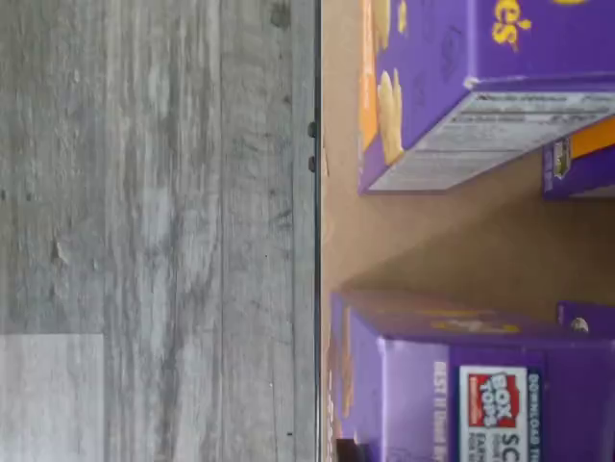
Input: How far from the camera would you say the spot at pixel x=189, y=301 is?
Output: ~38.2cm
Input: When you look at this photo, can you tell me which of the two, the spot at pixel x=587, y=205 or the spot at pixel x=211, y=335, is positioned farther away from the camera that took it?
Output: The spot at pixel x=211, y=335
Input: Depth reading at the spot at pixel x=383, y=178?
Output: ~25.4cm
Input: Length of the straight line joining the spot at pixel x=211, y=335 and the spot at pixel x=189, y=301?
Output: ~2.7cm
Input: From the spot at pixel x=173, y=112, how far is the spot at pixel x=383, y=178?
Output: ~18.9cm
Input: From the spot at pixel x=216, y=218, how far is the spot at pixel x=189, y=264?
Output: ~3.5cm
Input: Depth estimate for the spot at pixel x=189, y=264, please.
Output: ~38.3cm
